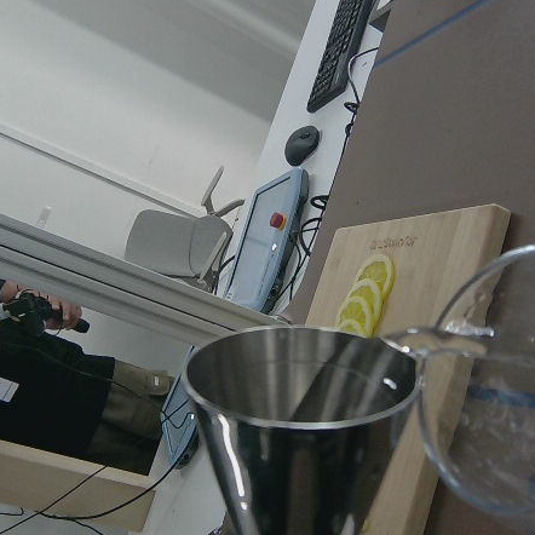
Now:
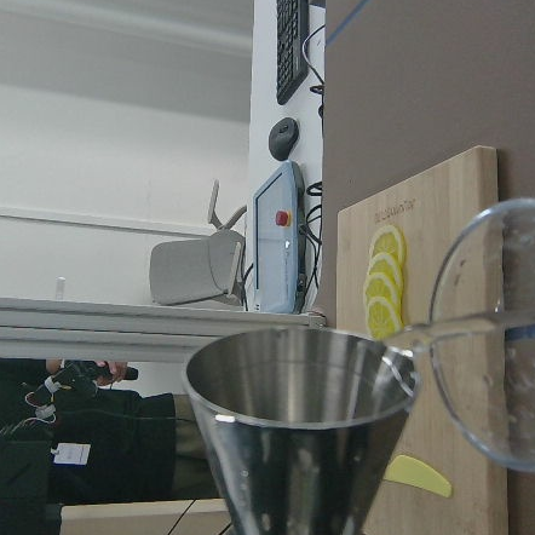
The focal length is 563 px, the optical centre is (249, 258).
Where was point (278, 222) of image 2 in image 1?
[273, 223]
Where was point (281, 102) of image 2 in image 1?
[310, 109]
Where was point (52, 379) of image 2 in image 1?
[3, 306]
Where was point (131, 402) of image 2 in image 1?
[72, 355]
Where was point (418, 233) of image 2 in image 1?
[410, 270]
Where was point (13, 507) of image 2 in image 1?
out of view
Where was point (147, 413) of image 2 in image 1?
[85, 369]
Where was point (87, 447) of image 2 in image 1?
[15, 386]
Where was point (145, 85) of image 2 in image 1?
[182, 53]
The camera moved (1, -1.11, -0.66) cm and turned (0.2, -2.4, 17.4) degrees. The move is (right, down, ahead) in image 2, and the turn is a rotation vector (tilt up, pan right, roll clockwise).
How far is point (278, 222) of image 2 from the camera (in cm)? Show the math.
Same point in image 1: (273, 223)
Lens distortion: small
Corrected for the turn = (273, 223) rotated by (-0.2, 2.4, -17.4) degrees = (285, 216)
Shift in x = 285 − 278 = 7 px, too small to triangulate
Estimated depth ≈ 104.8 cm
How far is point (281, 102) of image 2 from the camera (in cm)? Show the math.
Same point in image 1: (310, 109)
Lens distortion: small
Corrected for the turn = (310, 109) rotated by (-0.2, 2.4, -17.4) degrees = (286, 96)
Shift in y = 96 − 102 = -6 px, too small to triangulate
Estimated depth ≈ 121.3 cm
